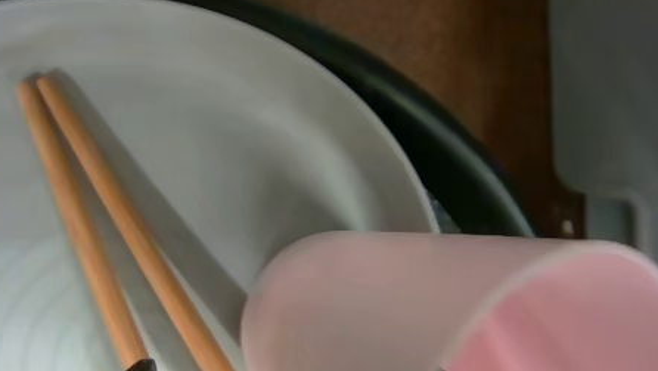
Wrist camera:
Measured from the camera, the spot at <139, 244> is 12.3 cm away.
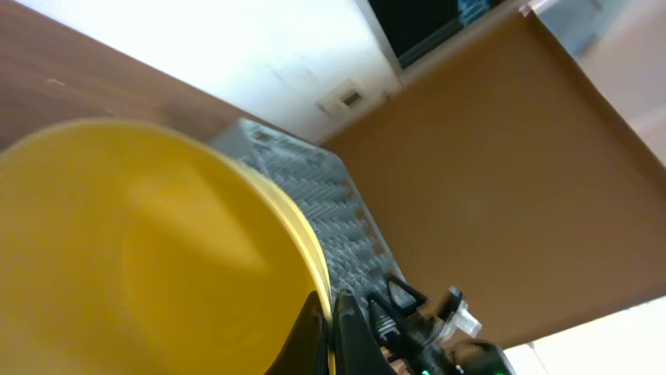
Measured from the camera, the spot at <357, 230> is 86.0 cm away.
